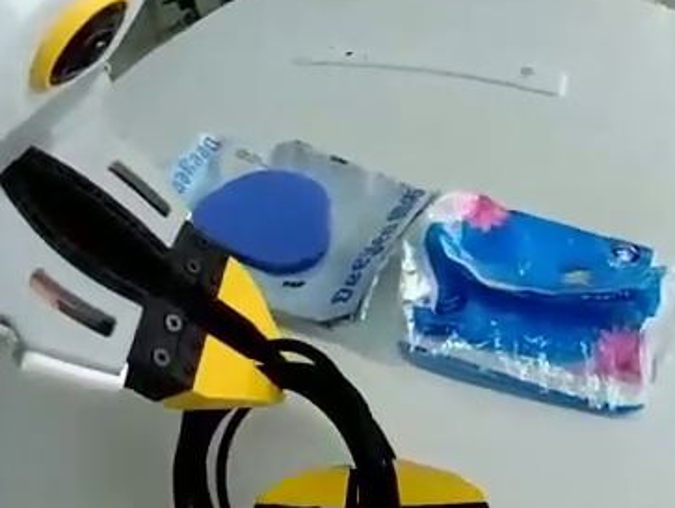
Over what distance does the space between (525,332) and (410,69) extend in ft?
0.993

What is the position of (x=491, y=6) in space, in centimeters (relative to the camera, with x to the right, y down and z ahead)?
(22.4, -38.4, 47.7)

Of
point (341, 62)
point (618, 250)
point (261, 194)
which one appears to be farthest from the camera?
point (341, 62)

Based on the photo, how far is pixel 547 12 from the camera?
0.451 m

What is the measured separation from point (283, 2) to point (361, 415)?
0.794 metres

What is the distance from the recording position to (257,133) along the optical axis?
1.147 feet

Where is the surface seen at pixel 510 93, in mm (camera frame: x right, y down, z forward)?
(155, -150, 314)

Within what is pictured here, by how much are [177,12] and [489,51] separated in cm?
445.8

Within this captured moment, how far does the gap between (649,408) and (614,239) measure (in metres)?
0.105

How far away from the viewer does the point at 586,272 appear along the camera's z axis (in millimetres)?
183

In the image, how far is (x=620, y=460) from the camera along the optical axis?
0.129m

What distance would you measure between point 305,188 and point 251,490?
0.190 m

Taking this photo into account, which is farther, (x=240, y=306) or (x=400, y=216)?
(x=400, y=216)

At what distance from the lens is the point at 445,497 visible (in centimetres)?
7.6

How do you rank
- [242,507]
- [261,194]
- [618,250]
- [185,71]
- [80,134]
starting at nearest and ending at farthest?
[80,134]
[242,507]
[618,250]
[261,194]
[185,71]

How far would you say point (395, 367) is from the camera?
188 mm

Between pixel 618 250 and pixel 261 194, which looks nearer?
pixel 618 250

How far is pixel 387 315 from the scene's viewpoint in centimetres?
20.7

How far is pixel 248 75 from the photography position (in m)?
0.446

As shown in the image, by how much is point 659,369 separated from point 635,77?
14.04 inches

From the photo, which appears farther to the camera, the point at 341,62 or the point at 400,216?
the point at 341,62

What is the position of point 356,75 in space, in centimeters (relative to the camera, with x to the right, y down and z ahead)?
(1.7, -18.8, 38.3)

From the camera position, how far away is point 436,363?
0.594 feet
